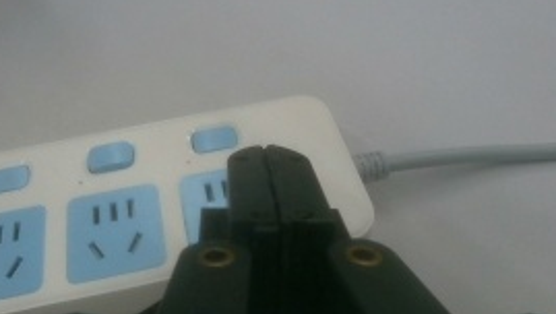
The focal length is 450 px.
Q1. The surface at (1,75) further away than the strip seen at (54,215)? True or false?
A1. True.

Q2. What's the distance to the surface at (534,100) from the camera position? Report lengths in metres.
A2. 0.239 metres.

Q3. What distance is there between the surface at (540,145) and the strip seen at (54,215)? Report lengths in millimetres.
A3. 208 millimetres.

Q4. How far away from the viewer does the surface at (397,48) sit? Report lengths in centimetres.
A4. 26.0 centimetres.

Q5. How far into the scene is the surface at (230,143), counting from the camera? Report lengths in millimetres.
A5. 179 millimetres.

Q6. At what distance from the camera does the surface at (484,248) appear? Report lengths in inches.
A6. 7.5 inches.

